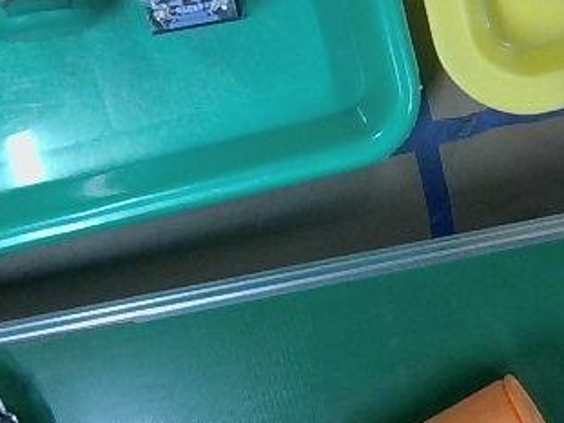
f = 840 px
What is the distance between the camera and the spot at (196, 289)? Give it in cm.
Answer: 31.2
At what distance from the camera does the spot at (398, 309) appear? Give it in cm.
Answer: 29.2
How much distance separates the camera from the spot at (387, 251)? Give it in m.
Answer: 0.304
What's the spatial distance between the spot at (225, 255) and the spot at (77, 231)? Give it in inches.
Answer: 2.4
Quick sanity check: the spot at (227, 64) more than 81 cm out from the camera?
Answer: no
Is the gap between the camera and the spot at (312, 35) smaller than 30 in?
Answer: yes
